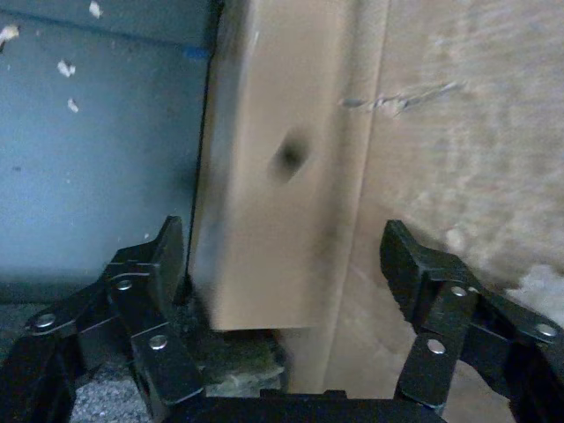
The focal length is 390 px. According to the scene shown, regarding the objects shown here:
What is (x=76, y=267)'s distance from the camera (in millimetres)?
263

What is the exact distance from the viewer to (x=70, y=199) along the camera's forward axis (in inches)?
9.91

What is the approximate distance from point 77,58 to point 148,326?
8.44 inches

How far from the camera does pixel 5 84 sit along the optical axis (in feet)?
0.734

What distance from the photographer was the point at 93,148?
0.251 metres

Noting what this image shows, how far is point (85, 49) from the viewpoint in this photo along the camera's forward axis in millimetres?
235

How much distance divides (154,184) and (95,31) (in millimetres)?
104

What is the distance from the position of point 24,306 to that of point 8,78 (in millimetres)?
149

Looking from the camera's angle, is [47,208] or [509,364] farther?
[47,208]

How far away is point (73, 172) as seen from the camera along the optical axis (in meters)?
0.249

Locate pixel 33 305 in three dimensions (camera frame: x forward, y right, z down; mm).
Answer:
(256, -173, 65)

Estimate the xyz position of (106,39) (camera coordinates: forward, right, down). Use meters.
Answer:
(0.237, -0.111, -0.109)

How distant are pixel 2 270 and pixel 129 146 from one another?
0.119 m

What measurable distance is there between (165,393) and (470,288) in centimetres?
8.7

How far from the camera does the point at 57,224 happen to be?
9.93 inches

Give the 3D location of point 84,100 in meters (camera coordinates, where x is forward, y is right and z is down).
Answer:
(0.242, -0.128, -0.072)

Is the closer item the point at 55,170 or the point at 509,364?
the point at 509,364

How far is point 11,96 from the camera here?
0.226 metres

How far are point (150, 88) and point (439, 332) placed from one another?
9.20 inches

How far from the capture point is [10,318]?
234mm
